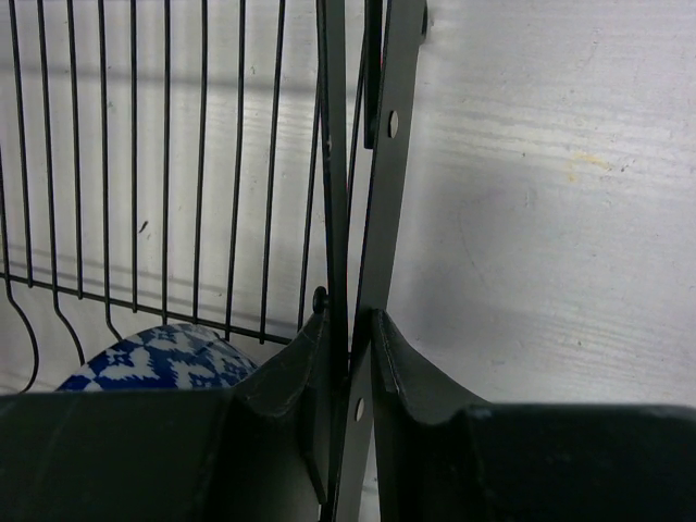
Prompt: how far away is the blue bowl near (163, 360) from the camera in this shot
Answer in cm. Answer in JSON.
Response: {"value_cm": 13.9}

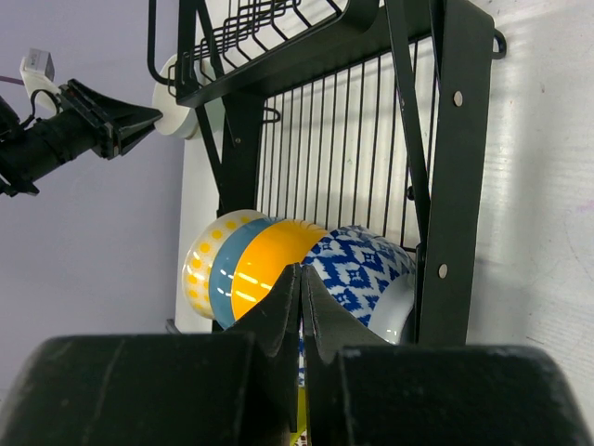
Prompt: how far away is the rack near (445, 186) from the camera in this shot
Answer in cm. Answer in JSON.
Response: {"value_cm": 19.8}

